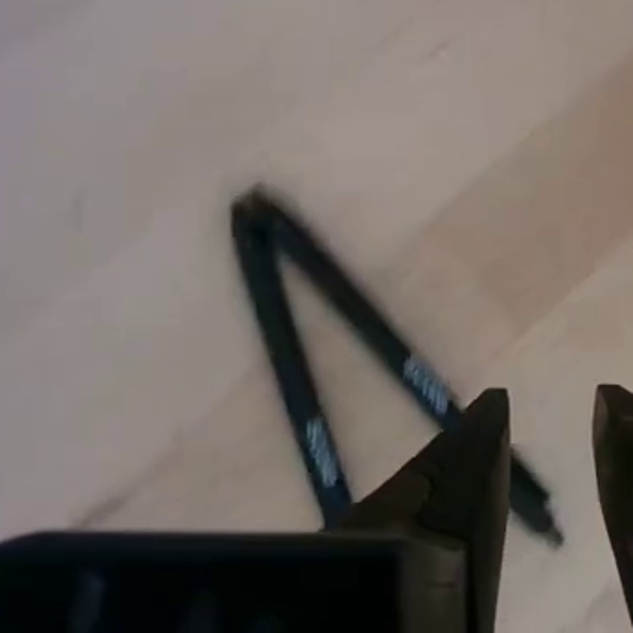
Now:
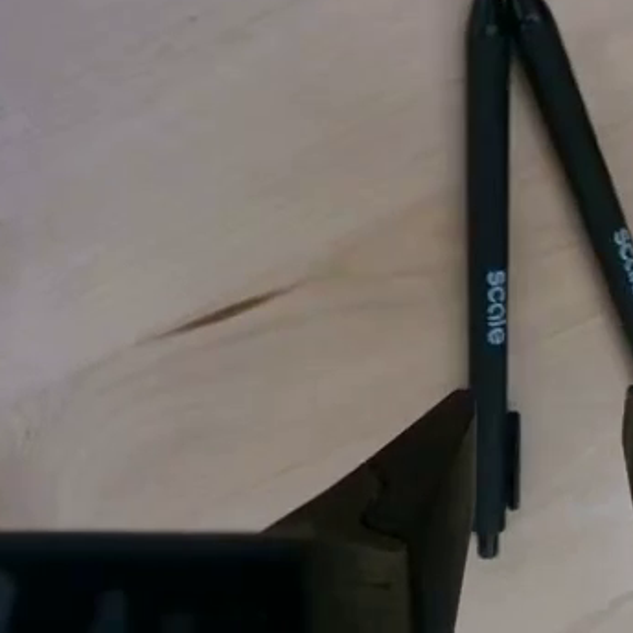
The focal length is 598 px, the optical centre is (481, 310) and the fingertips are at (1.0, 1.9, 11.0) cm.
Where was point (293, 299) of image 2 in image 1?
[144, 496]
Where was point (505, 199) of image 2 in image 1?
[301, 362]
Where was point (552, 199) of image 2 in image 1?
[346, 346]
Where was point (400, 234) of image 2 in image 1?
[226, 412]
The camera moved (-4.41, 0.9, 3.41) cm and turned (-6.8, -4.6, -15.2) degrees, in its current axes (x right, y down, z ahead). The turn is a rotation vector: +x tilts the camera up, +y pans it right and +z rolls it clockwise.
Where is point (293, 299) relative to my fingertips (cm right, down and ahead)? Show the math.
Same point in image 1: (144, 496)
Lens distortion: small
Corrected for the turn = (144, 496) rotated by (6.8, 4.6, 15.2) degrees = (185, 333)
Parallax in x = 185 − 293 = -108 px
Pixels from centre = 185 − 481 = -296 px
Depth = (focal length × move right − pixels from centre × move ahead) / parallax = (598 × (-4.41) − (-296) × 3.41) / (-108) = (-2637.18 − (-1009.36)) / (-108) = -1627.82 / (-108) = 15.1 cm
Right of the camera = (x − centre x) × depth / focal length = (293 − 481) × 15.1 / 598 = -4.7 cm
Down from the camera = (y − centre y) × depth / focal length = (299 − 310) × 15.1 / 598 = -0.3 cm
From the fingertips = (right, down, depth) − fingertips = (-4.7, -0.3, 15.1) − (1.0, 1.9, 11.0) = (-5.7, -2.2, 4.1) cm
Would closing now pinch that exact spot? no
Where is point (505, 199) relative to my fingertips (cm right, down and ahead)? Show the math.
Same point in image 1: (301, 362)
Lens distortion: small
Corrected for the turn = (301, 362) rotated by (6.8, 4.6, 15.2) degrees = (354, 250)
Parallax in x = 354 − 505 = -151 px
Pixels from centre = 354 − 481 = -127 px
Depth = (focal length × move right − pixels from centre × move ahead) / parallax = (598 × (-4.41) − (-127) × 3.41) / (-151) = (-2637.18 − (-433.07)) / (-151) = -2204.11 / (-151) = 14.6 cm
Right of the camera = (x − centre x) × depth / focal length = (505 − 481) × 14.6 / 598 = 0.6 cm
Down from the camera = (y − centre y) × depth / focal length = (199 − 310) × 14.6 / 598 = -2.7 cm
From the fingertips = (right, down, depth) − fingertips = (0.6, -2.7, 14.6) − (1.0, 1.9, 11.0) = (-0.4, -4.6, 3.6) cm
Would closing now pinch that exact spot? no
